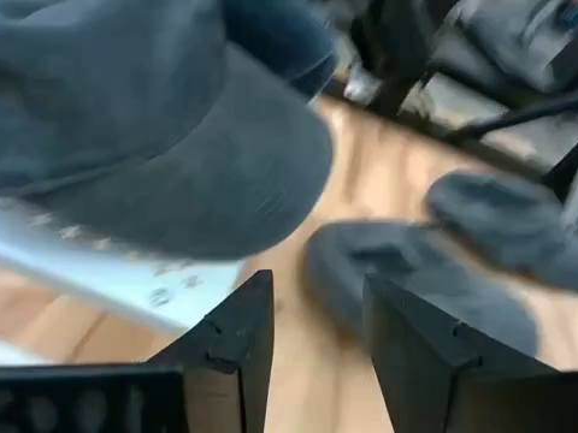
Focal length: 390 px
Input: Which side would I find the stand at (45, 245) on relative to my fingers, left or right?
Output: I'm going with left.
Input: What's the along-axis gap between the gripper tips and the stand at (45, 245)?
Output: It's 7.6 cm.
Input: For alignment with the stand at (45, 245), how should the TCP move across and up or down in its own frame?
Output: Move the gripper 12.9 cm left and 2.1 cm down.
